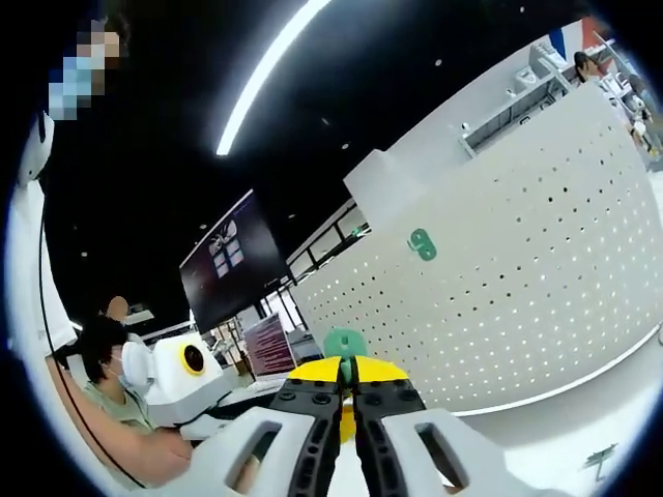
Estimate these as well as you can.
Distance of the spot at column 396, row 154 from the lens?
Answer: 2.72 m
Tell me how far into the scene the spot at column 182, row 379 sits, measured from the camera.
Answer: 0.11 m
checking depth order, the spot at column 481, row 262 or the spot at column 412, row 150 nearer the camera?
Answer: the spot at column 481, row 262
Report the depth value at the spot at column 373, row 205.
Answer: 2.97 m
